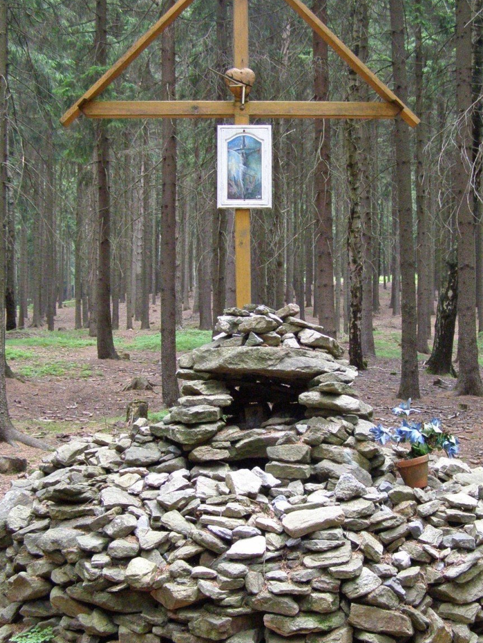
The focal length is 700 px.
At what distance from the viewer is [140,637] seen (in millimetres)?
4319

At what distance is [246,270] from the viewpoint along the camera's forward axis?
6162 millimetres

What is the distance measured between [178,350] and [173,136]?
7.14m

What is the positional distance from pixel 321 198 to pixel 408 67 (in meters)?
9.35

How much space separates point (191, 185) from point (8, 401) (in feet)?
25.9

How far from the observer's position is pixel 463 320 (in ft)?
38.5

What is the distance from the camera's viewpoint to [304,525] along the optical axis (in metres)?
4.34

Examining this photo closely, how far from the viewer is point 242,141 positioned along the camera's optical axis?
19.8 feet

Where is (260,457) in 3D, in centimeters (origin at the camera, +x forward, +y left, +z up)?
(541, -15, -105)

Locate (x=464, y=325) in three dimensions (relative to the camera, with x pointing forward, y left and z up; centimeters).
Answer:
(1180, -379, -7)

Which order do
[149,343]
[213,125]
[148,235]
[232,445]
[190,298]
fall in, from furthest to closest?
[190,298], [148,235], [149,343], [213,125], [232,445]

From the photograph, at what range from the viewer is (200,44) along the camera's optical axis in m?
12.6

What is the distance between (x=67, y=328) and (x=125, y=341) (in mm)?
9932

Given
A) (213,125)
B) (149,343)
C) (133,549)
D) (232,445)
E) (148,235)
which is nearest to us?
(133,549)

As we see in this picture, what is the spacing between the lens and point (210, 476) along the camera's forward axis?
5.11 metres

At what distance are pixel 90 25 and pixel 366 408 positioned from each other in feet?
51.6

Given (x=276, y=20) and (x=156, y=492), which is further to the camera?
(x=276, y=20)

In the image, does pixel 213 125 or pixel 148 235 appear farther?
pixel 148 235

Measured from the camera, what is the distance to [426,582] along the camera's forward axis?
14.1 feet

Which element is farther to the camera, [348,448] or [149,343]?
[149,343]

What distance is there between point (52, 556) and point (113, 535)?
1.75 ft

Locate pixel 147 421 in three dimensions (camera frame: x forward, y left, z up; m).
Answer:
(6.18, 0.83, -0.89)

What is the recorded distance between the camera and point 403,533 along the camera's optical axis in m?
4.59
